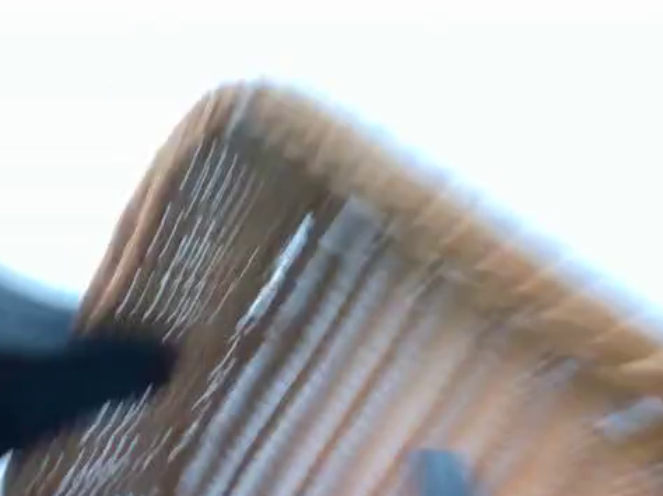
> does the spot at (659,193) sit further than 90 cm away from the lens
no
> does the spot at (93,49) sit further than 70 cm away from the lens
no
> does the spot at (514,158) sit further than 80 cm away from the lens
no
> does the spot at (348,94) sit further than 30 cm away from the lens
yes
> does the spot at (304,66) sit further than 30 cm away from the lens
yes
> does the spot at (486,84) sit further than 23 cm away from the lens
yes
